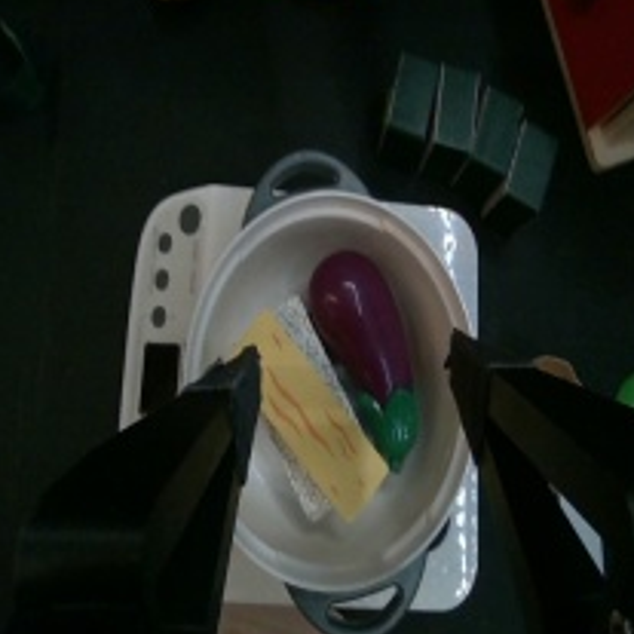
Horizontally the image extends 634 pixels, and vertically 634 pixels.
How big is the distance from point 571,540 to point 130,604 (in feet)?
0.301

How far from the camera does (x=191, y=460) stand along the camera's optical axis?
0.292ft

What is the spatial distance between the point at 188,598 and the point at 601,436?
0.086m

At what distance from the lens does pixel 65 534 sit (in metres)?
0.072

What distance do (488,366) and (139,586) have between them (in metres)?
0.085

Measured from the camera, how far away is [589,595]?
9.9cm

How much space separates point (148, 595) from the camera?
72 millimetres

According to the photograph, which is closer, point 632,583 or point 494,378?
point 632,583

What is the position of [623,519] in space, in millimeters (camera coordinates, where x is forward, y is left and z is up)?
(71, -46, -23)

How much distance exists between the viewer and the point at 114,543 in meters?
0.072

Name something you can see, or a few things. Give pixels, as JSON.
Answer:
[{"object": "purple eggplant", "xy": [356, 320]}, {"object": "white pot", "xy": [212, 298]}, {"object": "egg sushi", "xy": [310, 405]}]

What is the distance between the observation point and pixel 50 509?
0.075 meters

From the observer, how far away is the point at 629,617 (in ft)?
0.232

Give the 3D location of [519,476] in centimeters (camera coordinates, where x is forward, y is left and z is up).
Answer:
(11.6, -4.9, -2.9)

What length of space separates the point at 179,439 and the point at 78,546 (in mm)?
24

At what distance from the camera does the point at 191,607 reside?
10.3 centimetres
